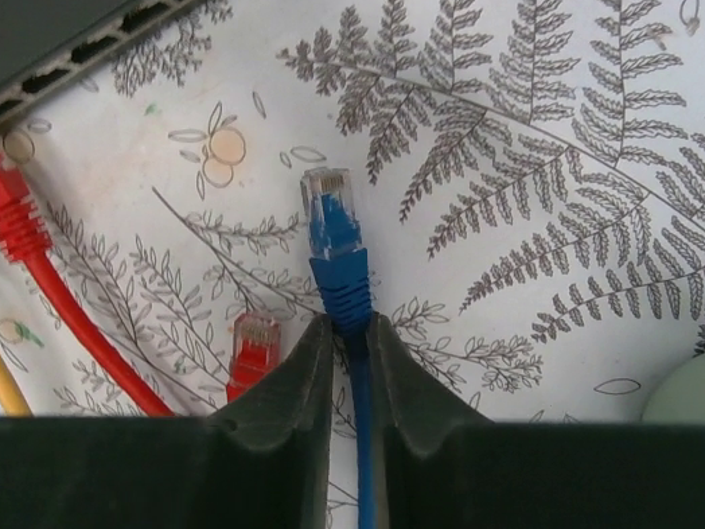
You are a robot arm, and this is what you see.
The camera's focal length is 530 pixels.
### Who's farther from the camera here, the spot at column 222, row 18 or the spot at column 580, row 451?
The spot at column 222, row 18 lies farther out.

### If I'm looking through this camera, how far away is the spot at column 349, row 105?
Close to 0.136 m.

### Let me know the depth of the spot at column 607, row 322.
Depth: 0.145 m.

### What is the direct line distance between the spot at column 611, row 11 and the spot at column 349, row 105?
Somewhere around 0.067 m.

### Can you tell how far the spot at column 540, row 273 is from the camera?
Approximately 0.143 m.

### depth from camera for the spot at column 57, row 51
Its depth is about 0.114 m.

